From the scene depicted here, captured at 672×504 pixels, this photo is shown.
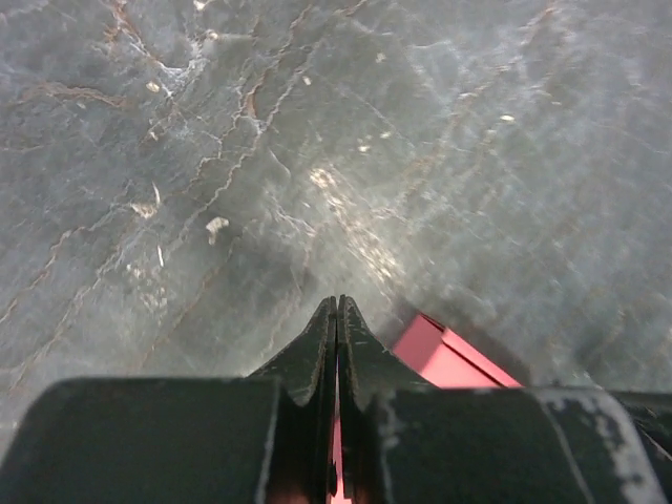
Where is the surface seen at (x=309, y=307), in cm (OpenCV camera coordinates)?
(-1.4, 2.3, 17.2)

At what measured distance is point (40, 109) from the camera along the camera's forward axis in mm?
131

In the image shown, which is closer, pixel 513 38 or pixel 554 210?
pixel 513 38

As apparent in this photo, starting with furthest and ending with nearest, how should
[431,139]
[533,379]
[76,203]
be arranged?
[533,379] → [431,139] → [76,203]

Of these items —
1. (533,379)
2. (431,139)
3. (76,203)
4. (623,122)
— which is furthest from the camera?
(533,379)

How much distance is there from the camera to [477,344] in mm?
200

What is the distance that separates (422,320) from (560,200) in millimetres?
89

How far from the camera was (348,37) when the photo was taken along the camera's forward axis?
6.00 inches

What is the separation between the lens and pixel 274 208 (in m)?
0.159

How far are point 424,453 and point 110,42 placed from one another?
154 mm

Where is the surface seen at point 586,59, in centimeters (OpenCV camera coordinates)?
(10.9, -8.7, 18.2)

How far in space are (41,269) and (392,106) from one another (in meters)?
0.141

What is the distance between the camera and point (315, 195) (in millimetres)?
162

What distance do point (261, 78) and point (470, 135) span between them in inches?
3.50

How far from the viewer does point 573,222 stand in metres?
0.200

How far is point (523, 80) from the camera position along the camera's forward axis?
0.577 feet

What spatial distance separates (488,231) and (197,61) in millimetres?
138

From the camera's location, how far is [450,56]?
0.165 metres

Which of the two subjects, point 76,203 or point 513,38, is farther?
point 513,38

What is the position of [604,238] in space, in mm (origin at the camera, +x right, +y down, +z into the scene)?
(133, -7, 208)

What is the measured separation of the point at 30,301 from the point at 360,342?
12.2cm

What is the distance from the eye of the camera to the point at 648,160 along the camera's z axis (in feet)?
0.672

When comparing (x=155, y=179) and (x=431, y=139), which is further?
(x=431, y=139)
